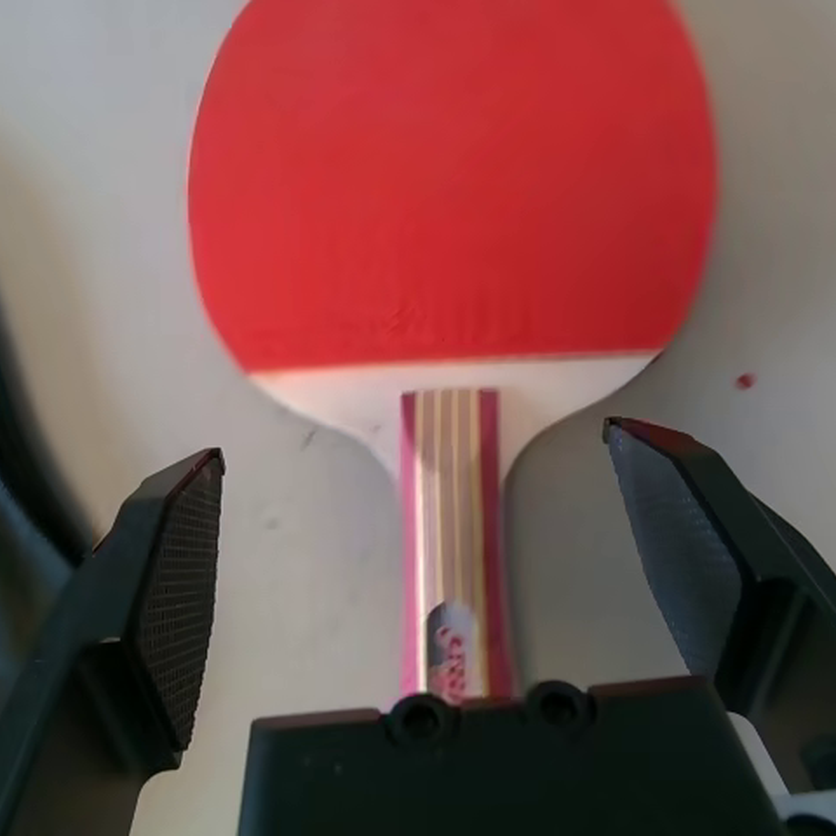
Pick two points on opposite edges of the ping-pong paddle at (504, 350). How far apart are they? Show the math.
Actual span ≈ 12.4 cm
Opposite edges: (230, 350), (659, 350)
Apparent span = 659 - 230 = 429 px
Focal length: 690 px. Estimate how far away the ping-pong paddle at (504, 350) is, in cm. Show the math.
Depth = focal length · actual span / apparent span = 690 · 12.4 / 429 = 19.9 cm
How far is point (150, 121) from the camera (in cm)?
23.3
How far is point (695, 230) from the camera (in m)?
0.188
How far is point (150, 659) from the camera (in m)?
0.084
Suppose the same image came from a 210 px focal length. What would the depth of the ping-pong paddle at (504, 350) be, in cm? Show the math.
Depth = focal length · actual span / apparent span = 210 · 12.4 / 429 = 6.1 cm
